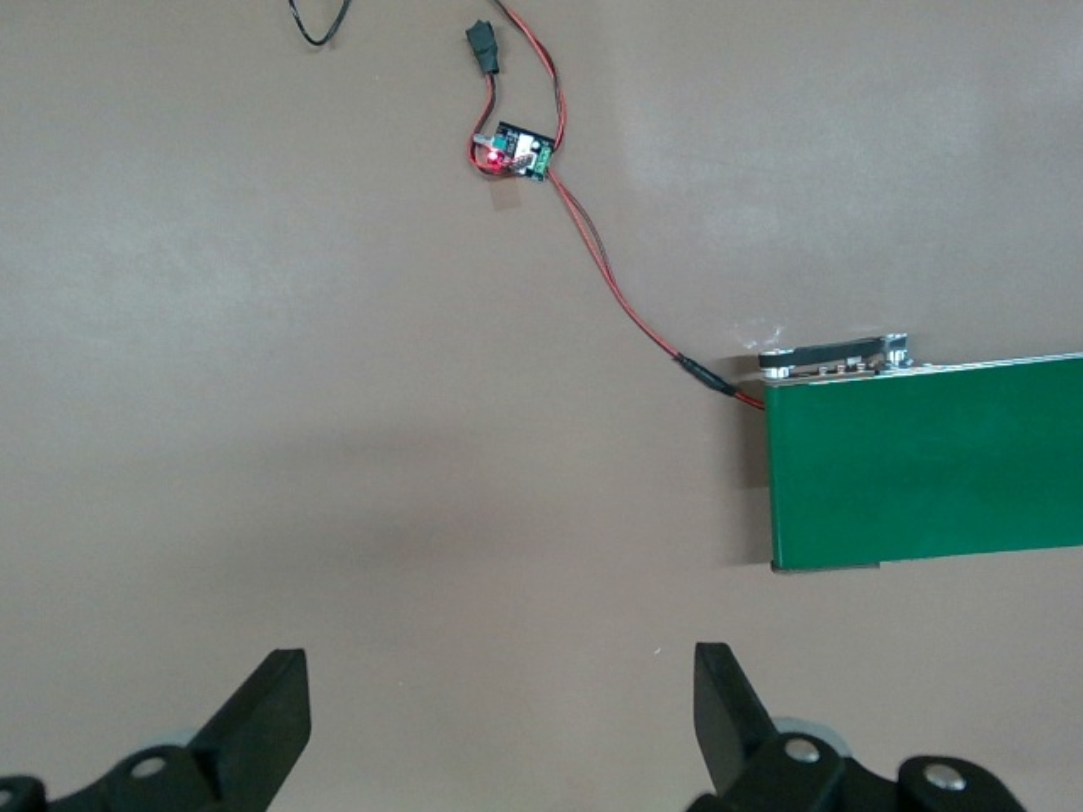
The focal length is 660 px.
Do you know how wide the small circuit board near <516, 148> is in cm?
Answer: Looks like 3 centimeters.
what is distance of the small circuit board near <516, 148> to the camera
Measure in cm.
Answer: Close to 53 centimeters.
